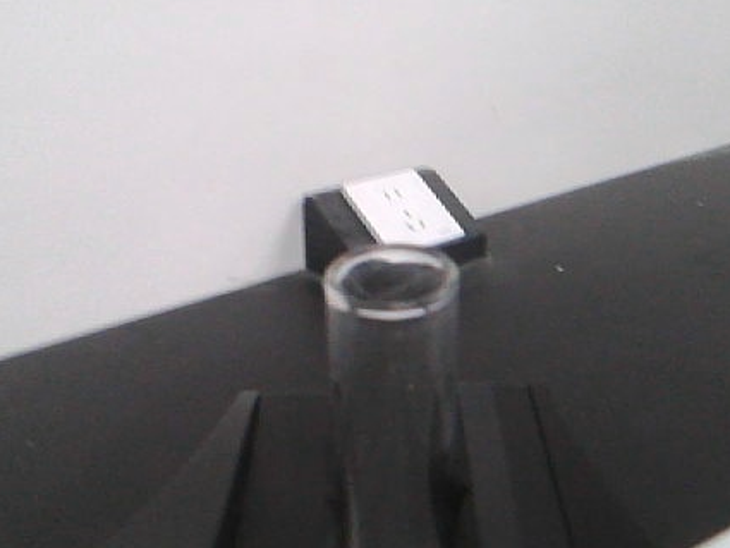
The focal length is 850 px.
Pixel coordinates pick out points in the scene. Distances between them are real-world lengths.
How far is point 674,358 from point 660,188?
0.421 meters

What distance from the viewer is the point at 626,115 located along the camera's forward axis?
99.9 cm

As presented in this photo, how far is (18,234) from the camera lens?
61.0 cm

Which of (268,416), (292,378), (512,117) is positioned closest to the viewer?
(268,416)

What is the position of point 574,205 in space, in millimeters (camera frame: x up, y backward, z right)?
(76, -916, 230)

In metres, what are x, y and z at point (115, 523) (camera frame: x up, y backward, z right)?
(-0.129, -0.450, -0.129)

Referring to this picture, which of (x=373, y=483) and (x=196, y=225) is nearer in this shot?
(x=373, y=483)

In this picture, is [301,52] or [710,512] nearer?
[710,512]

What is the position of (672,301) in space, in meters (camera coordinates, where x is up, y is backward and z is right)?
(-0.022, -0.678, 0.249)

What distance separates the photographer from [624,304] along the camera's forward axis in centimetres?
67.4

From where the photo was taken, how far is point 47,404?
1.855ft

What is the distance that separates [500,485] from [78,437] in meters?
0.476

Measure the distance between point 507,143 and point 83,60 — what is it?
45.4 centimetres

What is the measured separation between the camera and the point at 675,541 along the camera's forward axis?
0.418 m

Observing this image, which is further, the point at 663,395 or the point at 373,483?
the point at 663,395

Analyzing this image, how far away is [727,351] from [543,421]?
1.781 feet

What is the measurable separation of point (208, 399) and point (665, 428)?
289 millimetres

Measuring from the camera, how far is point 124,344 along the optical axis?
0.641 metres

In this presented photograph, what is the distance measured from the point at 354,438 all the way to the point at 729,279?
69.1 cm

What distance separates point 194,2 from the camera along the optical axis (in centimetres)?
63.5

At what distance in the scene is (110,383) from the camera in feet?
1.928

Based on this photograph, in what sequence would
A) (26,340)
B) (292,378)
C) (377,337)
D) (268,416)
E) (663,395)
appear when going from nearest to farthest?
(377,337) < (268,416) < (663,395) < (292,378) < (26,340)

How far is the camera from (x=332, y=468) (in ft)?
0.335
